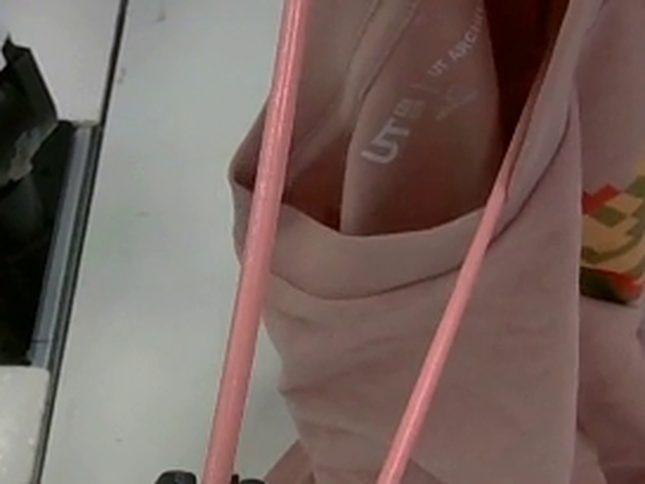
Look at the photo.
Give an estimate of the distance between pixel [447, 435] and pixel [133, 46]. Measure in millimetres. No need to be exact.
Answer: 489mm
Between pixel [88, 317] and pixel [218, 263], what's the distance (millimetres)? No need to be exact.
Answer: 89mm
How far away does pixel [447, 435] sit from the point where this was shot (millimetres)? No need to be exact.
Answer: 317mm
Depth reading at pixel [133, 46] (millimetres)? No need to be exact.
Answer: 717mm
